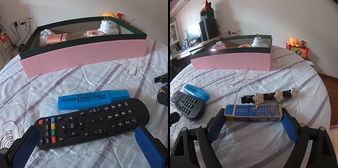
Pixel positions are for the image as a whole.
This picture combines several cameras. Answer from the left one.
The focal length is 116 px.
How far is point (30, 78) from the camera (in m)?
0.222
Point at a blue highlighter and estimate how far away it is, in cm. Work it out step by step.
Location: (93, 98)
Edge pixels: (57, 104), (129, 95)
Span in pixels = sqrt((129 - 57)^2 + (104 - 95)^2) = 73 px
True span: about 10.2 cm
Depth = focal length * true span / span in pixels = 116 * 10.2 / 73 = 16.2 cm
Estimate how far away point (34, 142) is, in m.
0.094
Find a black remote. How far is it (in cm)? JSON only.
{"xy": [91, 122], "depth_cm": 13.0}
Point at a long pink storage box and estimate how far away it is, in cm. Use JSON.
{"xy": [85, 57], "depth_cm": 22.7}
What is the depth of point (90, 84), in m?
0.194
